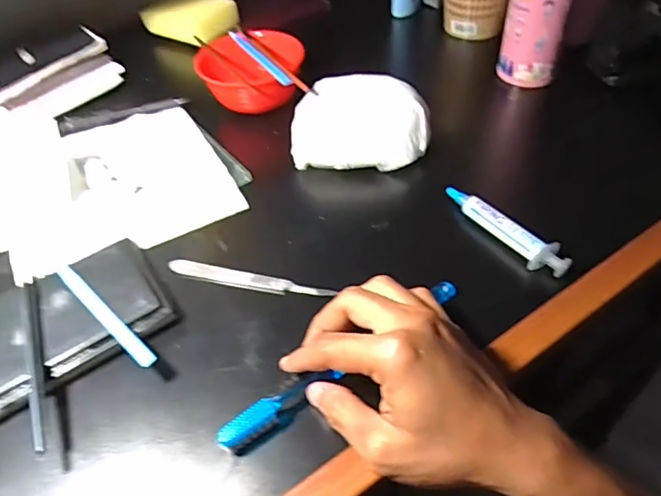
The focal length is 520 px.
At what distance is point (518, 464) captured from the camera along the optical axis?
0.261 meters

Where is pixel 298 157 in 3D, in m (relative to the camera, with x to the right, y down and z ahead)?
(-0.030, -0.083, 0.476)

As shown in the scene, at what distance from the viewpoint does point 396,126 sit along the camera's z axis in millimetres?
467

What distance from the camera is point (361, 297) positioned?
31.4 cm

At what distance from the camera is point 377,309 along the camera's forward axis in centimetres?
30.6

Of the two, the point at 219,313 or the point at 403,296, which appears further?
the point at 219,313

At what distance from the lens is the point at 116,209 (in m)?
0.449

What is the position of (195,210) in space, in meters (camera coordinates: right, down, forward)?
(-0.119, -0.033, 0.456)

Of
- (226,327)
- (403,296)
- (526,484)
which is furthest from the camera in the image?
(226,327)

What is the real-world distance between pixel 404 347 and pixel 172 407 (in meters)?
0.165

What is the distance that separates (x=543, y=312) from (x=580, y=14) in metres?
0.364

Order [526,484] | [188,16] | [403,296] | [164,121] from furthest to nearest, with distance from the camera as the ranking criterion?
[188,16] > [164,121] > [403,296] > [526,484]

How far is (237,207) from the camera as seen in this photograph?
0.458 metres

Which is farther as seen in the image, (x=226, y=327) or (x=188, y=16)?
(x=188, y=16)

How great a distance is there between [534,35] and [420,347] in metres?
0.385

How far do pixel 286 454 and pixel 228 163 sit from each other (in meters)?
0.273

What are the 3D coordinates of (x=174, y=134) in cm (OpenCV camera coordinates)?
(-15.6, -11.3, 51.8)

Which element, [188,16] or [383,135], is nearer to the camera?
[383,135]

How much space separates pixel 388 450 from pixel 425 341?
6.0cm

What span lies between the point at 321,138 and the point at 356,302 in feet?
0.698

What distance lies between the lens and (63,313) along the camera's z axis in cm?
36.3

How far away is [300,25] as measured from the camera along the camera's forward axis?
0.761 meters

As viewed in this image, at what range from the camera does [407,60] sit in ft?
2.386
